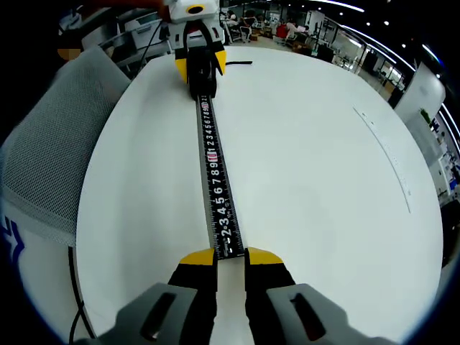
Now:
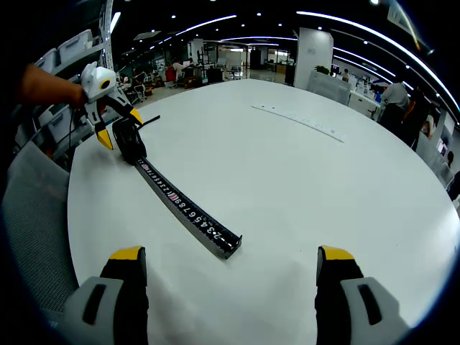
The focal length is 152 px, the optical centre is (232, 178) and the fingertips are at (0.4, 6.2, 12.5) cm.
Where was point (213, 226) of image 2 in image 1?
[230, 219]
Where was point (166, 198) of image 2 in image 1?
[203, 154]
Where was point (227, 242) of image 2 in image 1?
[229, 247]
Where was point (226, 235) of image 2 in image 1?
[234, 239]
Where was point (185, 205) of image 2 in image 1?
[217, 175]
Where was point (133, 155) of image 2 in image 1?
[199, 90]
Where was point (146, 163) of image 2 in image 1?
[209, 103]
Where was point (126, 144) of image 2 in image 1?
[195, 75]
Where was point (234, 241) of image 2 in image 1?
[237, 251]
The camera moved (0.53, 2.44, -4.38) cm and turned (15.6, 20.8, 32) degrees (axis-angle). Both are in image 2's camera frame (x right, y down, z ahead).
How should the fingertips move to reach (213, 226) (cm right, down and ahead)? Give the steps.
In image 1: (230, 219)
Lens distortion: small
With the camera's turn undone = (230, 219) rotated by (-15.6, -20.8, -32) degrees = (211, 280)
Shift in y = 280 − 226 = 54 px
Pixels from centre = 280 − 178 = 102 px
Depth = (focal length × move down − pixels from centre × move ahead) ÷ shift = (152 × 2.44 − 102 × (-4.38)) ÷ 54 = (370.88 − (-446.76)) ÷ 54 = 817.64 ÷ 54 = 15.1 cm
Right of the camera = (x − centre x) × depth ÷ focal length = (213 − 232) × 15.1 ÷ 152 = -1.9 cm
Down from the camera = (y − centre y) × depth ÷ focal length = (226 − 178) × 15.1 ÷ 152 = 4.8 cm
Offset = (right, down, depth) − fingertips = (-1.9, 4.8, 15.1) − (0.4, 6.2, 12.5) = (-2.3, -1.4, 2.6) cm
Between the fingers? no
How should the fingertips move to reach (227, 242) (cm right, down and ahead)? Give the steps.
In image 1: (229, 247)
Lens distortion: small
With the camera's turn undone = (229, 247) rotated by (-15.6, -20.8, -32) degrees = (228, 312)
Shift in y = 312 − 242 = 70 px
Pixels from centre = 312 − 178 = 134 px
Depth = (focal length × move down − pixels from centre × move ahead) ÷ shift = (152 × 2.44 − 134 × (-4.38)) ÷ 70 = (370.88 − (-586.92)) ÷ 70 = 957.8 ÷ 70 = 13.7 cm
Right of the camera ≈ -0.5 cm
Down from the camera ≈ 6.2 cm
Offset = (right, down, depth) − fingertips = (-0.5, 6.2, 13.7) − (0.4, 6.2, 12.5) = (-0.9, 0.0, 1.2) cm
Between the fingers? maybe
